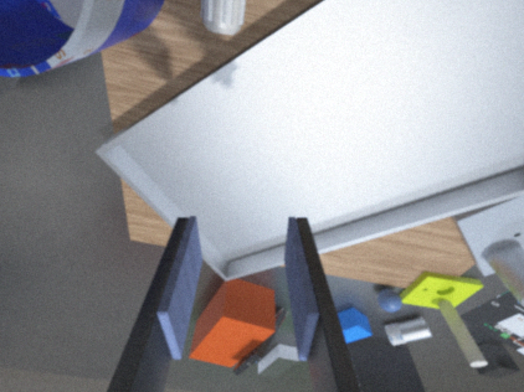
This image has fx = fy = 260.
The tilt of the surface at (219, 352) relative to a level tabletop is 0 deg.
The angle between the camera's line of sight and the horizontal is 53 deg.
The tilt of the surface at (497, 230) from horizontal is 0 deg.
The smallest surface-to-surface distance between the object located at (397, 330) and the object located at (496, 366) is 0.123 m.
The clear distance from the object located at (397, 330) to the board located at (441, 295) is 0.032 m.
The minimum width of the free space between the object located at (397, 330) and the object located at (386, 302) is 0.067 m.
